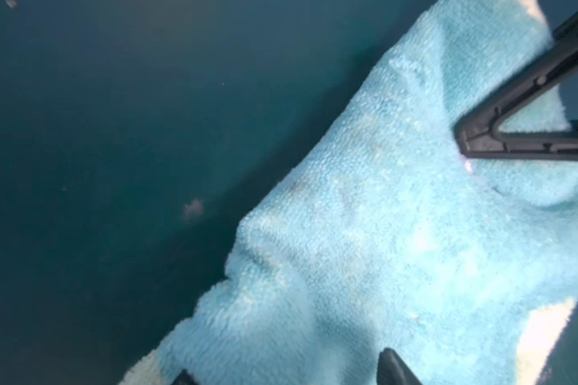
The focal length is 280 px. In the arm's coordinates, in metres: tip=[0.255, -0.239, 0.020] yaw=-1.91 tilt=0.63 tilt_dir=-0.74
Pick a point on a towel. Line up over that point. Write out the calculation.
Towel: at (410, 248)
Going straight down, the gripper lands at: (288, 360)
Gap right in the picture: about 0.048 m
Gap up in the picture: about 0.034 m
Picture right, in the arm's axes = (cos(yaw), sin(yaw)) = (cos(-1.91), sin(-1.91)) = (-0.333, -0.943)
Picture up, in the arm's axes = (-sin(yaw), cos(yaw)) = (0.943, -0.333)
Move = gap right * picture right + gap up * picture up = 0.048 * (-0.333, -0.943) + 0.034 * (0.943, -0.333) = (0.016, -0.057) m
New position = tip + move = (0.255, -0.239) + (0.016, -0.057) = (0.271, -0.296) m
Distance to move = sqrt(0.016^2 + (-0.057)^2) = 0.059 m
Lined up before moving (within 0.02 m)? 0.059 >= 0.02, so no
